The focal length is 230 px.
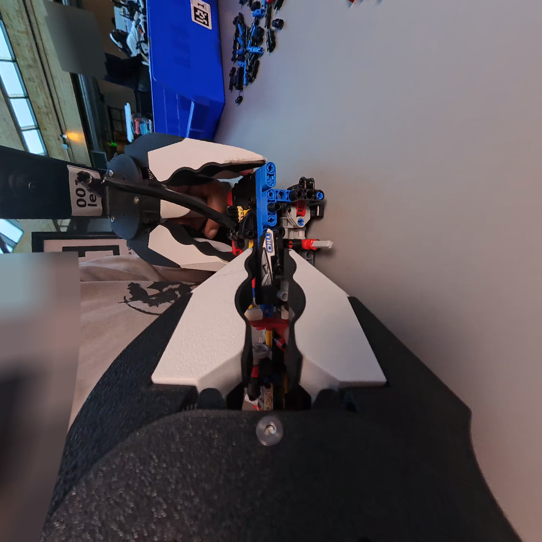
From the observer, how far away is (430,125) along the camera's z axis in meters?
0.100

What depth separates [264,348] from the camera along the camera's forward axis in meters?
0.172

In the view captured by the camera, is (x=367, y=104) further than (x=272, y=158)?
No

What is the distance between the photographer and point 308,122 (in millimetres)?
177

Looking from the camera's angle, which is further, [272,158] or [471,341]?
[272,158]

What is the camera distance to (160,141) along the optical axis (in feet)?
0.572

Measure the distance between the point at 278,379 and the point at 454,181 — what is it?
0.158 metres

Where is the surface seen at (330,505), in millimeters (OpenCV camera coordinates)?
(11, 41, 40)

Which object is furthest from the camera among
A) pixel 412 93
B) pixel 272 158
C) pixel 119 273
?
pixel 119 273

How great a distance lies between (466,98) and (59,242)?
38.42 inches

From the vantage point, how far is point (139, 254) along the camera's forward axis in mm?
208

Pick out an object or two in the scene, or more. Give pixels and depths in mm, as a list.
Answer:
- blue bin [185,73]: 330 mm
- chassis [265,199]: 144 mm

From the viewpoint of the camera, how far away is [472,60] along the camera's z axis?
8.5cm

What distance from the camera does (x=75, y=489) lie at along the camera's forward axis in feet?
0.144

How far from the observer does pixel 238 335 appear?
76 millimetres

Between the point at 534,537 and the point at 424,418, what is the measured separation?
7.9 cm

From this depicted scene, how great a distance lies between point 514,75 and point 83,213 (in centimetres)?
26.9

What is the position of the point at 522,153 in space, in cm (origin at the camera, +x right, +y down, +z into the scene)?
(8.3, -3.9, 7.5)
